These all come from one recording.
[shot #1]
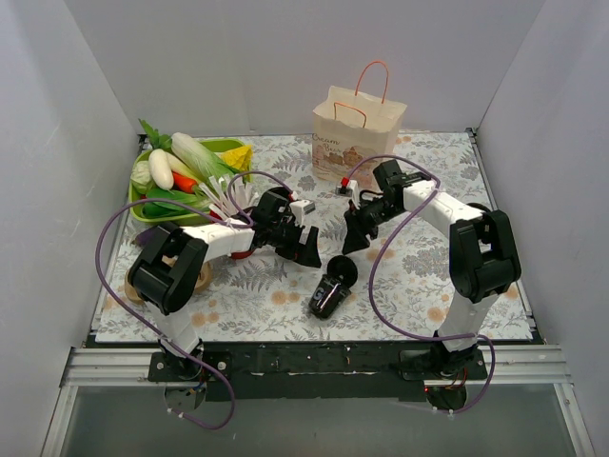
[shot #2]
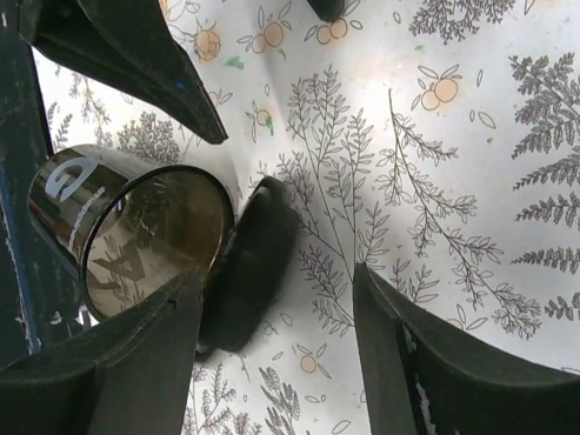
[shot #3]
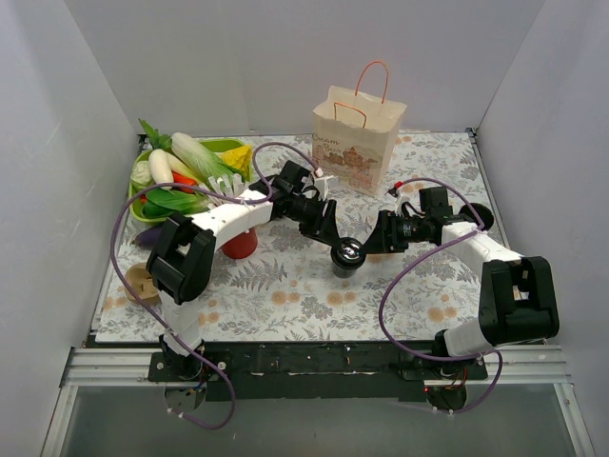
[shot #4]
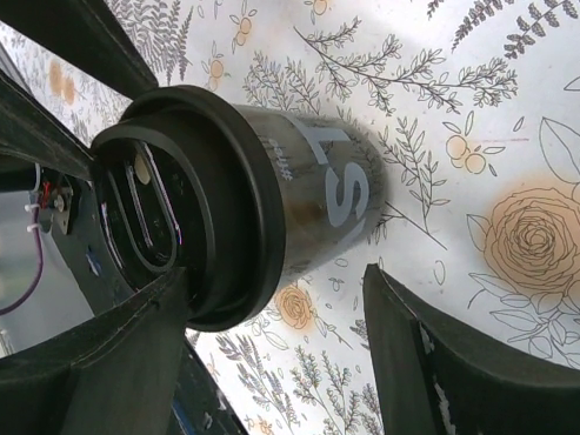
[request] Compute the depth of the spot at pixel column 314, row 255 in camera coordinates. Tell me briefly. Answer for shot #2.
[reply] About 23.6 cm.
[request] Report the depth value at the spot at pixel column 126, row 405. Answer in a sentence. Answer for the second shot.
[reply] The camera is 7.8 cm from the spot at pixel column 126, row 405.
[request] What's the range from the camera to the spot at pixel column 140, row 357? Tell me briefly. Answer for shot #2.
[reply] Estimated at 8.5 cm.
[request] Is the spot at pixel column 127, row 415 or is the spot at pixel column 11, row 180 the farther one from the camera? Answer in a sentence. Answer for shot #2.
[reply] The spot at pixel column 11, row 180 is further away.
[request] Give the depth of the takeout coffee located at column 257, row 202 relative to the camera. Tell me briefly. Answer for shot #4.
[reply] Estimated at 13.7 cm.
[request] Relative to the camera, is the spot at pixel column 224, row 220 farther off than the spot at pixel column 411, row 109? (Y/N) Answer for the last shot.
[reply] N.
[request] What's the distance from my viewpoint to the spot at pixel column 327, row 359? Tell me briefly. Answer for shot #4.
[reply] About 26.0 cm.
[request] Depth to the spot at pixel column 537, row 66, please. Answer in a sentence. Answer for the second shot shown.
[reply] Its depth is about 18.4 cm.
